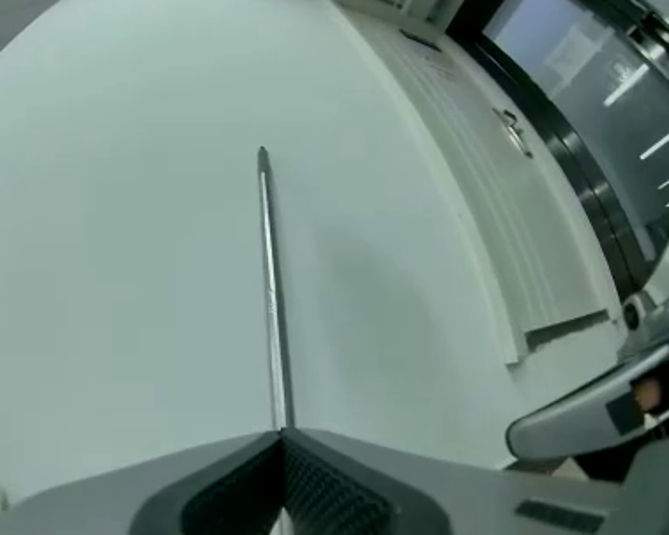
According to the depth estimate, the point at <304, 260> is 40.5 cm from the camera.
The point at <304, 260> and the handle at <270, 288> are 7.3 cm apart.
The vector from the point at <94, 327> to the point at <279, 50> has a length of 89.1 cm.
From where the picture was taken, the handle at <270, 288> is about 36.3 cm away.
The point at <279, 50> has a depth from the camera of 70.4 cm.
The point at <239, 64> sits 59.6 cm from the camera.
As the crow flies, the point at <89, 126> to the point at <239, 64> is 41.5 cm.
